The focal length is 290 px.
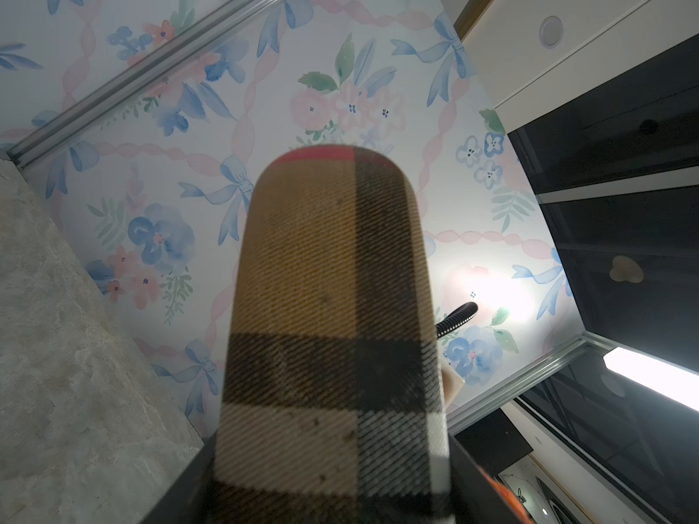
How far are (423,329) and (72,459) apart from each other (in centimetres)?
57.6

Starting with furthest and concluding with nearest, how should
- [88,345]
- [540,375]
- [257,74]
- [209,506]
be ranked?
[540,375]
[257,74]
[88,345]
[209,506]

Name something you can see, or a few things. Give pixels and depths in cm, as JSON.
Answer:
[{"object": "case", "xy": [336, 318], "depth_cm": 7.9}]

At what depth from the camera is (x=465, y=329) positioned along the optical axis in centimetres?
72.4

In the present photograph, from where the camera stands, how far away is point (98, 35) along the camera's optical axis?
0.498m

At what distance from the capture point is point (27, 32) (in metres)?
0.428

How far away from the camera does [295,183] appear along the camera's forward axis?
93mm

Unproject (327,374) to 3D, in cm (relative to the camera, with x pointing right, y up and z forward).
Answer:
(-0.6, -2.7, 7.4)

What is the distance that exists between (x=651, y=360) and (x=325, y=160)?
77.5 cm

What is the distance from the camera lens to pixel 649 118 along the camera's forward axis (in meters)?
1.698

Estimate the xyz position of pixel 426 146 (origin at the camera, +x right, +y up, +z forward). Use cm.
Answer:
(16.9, 24.2, 67.1)

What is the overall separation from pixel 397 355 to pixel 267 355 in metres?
0.034

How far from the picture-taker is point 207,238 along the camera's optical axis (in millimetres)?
658

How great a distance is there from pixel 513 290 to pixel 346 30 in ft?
2.187

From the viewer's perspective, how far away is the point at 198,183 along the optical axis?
25.30 inches

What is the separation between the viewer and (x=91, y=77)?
21.72 inches

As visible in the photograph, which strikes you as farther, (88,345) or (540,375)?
(540,375)

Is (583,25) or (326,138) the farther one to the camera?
(583,25)
